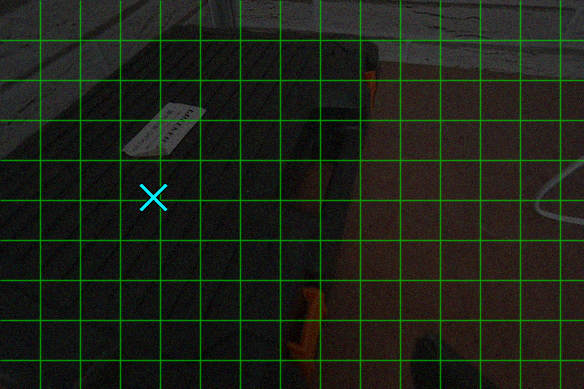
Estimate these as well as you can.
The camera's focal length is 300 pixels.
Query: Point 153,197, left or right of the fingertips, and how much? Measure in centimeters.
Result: The lateral shift required before the jaws line up with point 153,197 is 8.1 cm left.
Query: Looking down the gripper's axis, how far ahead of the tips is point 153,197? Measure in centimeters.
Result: The approach-axis offset between the TCP and point 153,197 is 10.5 cm.
